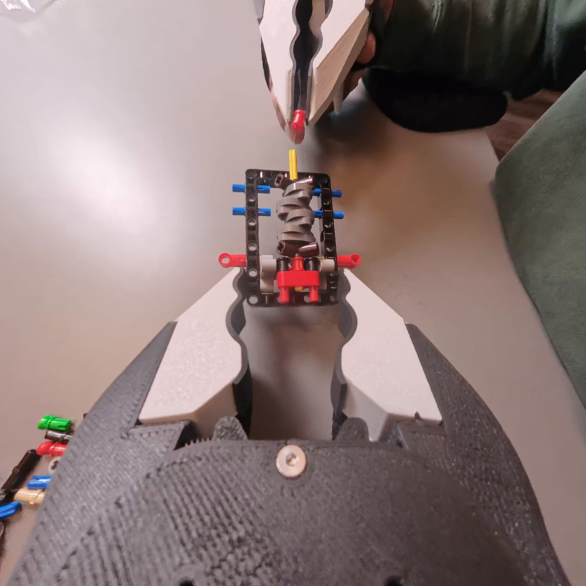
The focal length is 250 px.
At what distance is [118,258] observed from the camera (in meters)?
0.164

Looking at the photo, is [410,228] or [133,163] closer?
[133,163]

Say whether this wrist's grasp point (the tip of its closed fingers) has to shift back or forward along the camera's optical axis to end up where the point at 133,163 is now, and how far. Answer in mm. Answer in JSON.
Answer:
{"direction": "forward", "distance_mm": 41}

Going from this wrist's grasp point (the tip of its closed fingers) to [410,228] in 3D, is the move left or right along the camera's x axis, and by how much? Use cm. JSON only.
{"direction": "right", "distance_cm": 10.6}

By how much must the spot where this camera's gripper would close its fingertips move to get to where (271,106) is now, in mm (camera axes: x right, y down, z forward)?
(-22, -175, 97)

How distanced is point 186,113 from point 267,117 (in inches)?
2.96

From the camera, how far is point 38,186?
172 millimetres

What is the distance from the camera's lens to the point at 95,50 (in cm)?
23.3

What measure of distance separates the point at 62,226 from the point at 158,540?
202 mm

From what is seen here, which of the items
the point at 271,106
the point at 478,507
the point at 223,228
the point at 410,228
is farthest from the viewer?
the point at 271,106

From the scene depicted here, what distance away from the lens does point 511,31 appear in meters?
0.240

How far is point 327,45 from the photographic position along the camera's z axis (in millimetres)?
133

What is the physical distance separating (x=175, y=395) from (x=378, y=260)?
0.586 ft

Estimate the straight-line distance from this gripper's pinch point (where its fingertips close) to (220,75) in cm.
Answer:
24.3

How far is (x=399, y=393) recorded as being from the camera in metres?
0.068

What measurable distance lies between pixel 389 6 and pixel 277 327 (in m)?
0.280

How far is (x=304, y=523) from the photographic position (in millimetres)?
42

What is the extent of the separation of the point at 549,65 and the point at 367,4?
273 millimetres

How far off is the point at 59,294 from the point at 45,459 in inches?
3.46

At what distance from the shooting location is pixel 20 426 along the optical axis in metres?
0.123

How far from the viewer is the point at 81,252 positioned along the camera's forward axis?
6.35 inches

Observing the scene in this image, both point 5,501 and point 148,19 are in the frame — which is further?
point 148,19

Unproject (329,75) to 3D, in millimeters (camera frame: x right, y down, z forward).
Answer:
(20, -120, 136)

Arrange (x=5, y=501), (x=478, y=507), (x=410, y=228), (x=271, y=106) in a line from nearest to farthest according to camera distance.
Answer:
(x=478, y=507), (x=5, y=501), (x=410, y=228), (x=271, y=106)

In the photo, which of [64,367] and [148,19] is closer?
[64,367]

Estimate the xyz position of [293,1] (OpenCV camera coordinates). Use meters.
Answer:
(0.000, -0.170, 0.144)

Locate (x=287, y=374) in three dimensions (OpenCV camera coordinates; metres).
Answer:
(-0.003, 0.052, 0.156)
